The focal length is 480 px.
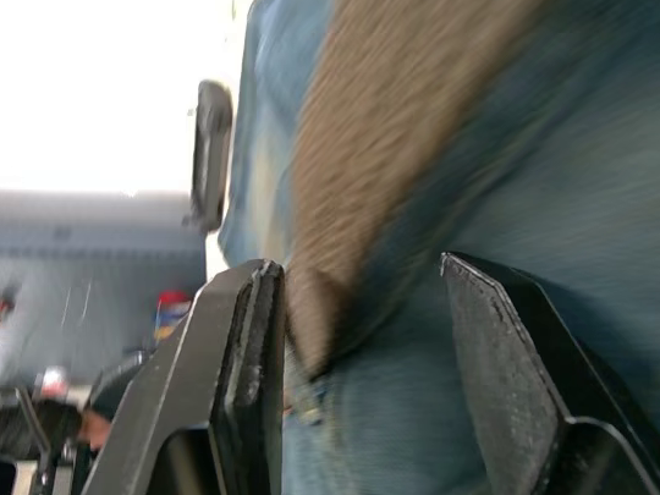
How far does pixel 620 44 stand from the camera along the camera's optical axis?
69 mm

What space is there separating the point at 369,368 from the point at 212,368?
0.05 meters

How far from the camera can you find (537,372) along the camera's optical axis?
6.1 cm

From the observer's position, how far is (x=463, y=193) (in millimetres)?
88

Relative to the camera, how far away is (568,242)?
8.1 cm

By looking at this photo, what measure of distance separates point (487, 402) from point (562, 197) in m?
0.04

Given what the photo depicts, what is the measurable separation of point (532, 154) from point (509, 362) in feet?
0.13

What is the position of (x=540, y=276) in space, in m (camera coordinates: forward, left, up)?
(0.083, -0.037, -0.005)

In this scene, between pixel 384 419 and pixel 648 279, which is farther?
pixel 384 419

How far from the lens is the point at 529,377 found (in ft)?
0.21

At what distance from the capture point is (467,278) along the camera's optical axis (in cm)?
8.4

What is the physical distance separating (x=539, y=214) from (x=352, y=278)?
39 millimetres

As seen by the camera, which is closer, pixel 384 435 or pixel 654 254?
pixel 654 254

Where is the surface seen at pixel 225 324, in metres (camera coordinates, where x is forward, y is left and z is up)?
(0.068, 0.015, -0.011)

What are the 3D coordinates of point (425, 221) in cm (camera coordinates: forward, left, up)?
(9.1, -1.8, 0.5)

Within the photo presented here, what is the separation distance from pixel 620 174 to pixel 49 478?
0.908 feet

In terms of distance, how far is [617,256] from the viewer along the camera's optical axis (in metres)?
0.08

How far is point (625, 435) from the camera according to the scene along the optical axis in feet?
0.18

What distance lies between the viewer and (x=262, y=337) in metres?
0.07

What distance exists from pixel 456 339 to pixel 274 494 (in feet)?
0.14

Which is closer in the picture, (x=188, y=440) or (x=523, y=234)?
(x=188, y=440)
